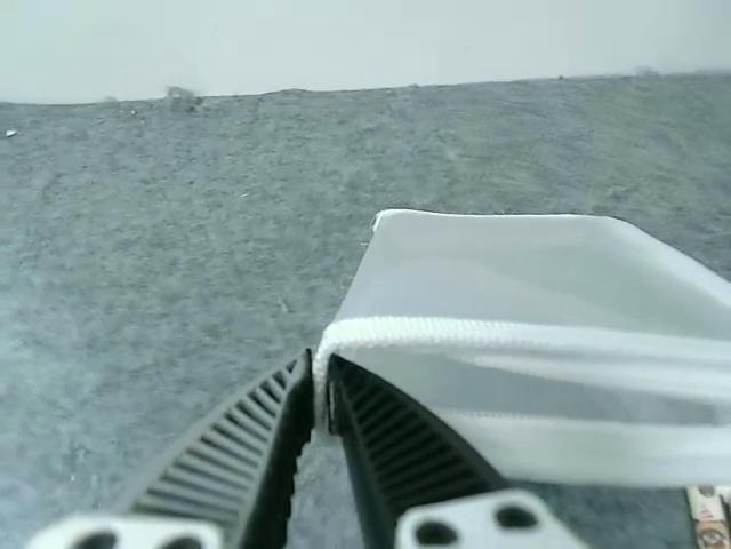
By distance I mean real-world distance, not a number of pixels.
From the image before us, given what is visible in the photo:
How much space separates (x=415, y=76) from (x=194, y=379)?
12.91 inches

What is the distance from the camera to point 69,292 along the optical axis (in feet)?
1.092

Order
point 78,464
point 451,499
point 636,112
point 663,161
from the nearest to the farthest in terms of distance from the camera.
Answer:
point 451,499, point 78,464, point 663,161, point 636,112

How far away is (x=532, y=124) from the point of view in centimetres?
42.0

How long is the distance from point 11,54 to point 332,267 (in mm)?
382

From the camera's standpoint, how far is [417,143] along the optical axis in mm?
413

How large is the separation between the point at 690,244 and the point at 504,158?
0.138 meters

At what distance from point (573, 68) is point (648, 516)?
37.6cm

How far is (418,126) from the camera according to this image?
1.405 ft

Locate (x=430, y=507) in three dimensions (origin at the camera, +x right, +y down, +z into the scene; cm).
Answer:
(1.0, 3.5, 7.9)

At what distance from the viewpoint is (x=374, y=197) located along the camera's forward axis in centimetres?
37.3

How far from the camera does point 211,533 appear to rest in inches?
2.79

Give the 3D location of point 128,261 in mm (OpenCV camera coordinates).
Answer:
(-159, -10, 348)

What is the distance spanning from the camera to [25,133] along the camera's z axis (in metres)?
0.467

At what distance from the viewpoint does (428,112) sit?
441mm

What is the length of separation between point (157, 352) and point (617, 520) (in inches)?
9.65

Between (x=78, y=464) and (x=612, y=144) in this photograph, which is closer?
(x=78, y=464)

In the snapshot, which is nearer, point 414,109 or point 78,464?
point 78,464

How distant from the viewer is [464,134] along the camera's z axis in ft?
1.366

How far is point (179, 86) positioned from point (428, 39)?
23.1 cm

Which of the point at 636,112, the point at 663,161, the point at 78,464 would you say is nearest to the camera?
the point at 78,464

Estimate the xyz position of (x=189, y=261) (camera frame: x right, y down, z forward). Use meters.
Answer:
(-0.117, -0.010, 0.344)

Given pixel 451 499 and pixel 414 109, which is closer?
pixel 451 499
